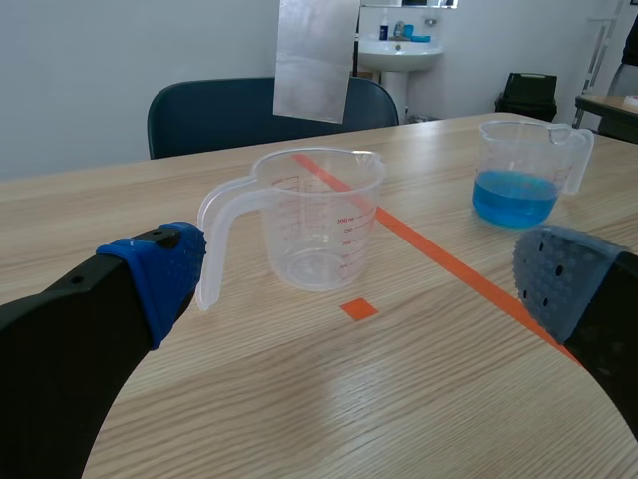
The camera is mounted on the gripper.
Please tell me the depth of the white basin as seen from the camera. Use centimetres. Round it. Approximately 213 cm
Where in the image do you see the plain pale wall, and how far from the camera (in centimetres)? <119, 51>, 101 cm
quick q: the dark blue chair near <214, 109> farther from cam than pixel <431, 392>? Yes
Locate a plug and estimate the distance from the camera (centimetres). Not visible
